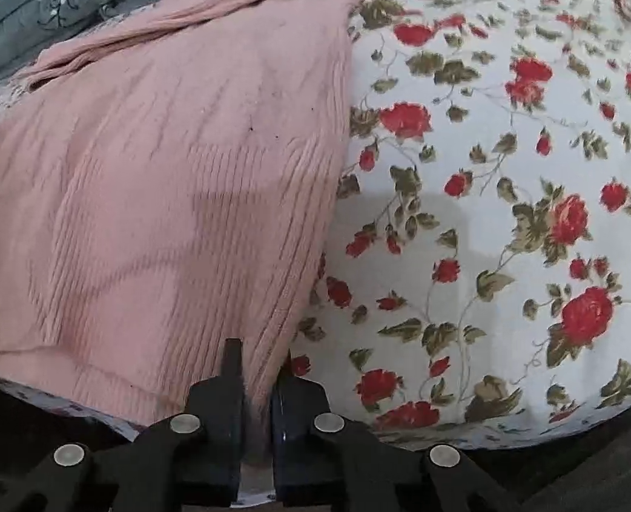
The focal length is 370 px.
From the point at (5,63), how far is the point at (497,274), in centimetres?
Approximately 93.9 cm
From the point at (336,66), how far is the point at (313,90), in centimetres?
Approximately 2.0 cm
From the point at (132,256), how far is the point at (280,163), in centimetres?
Approximately 7.0 cm
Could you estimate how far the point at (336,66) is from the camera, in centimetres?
Approximately 15.8 cm
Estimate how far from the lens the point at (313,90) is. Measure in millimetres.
Approximately 152 mm
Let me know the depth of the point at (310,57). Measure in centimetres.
Approximately 16.6 cm
